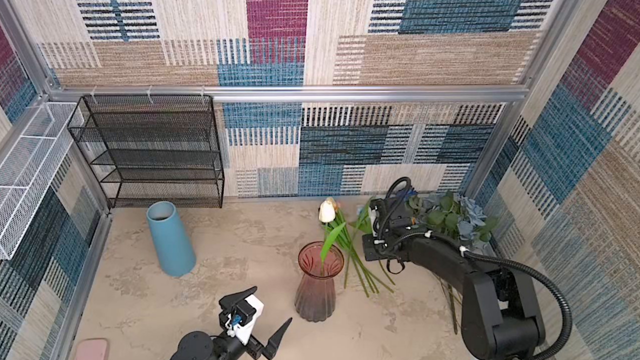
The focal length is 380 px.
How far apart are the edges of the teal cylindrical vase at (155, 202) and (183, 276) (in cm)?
23.0
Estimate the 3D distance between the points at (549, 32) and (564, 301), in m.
0.73
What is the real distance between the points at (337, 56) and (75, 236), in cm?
87.0
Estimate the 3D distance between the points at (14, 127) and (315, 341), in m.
0.85
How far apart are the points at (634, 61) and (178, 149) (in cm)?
103.8
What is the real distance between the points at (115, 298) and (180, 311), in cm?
18.1
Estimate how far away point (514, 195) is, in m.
1.06
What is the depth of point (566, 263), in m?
0.87
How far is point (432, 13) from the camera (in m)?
0.85
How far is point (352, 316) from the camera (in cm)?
97.6
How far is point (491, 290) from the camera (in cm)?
53.7
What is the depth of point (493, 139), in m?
1.10
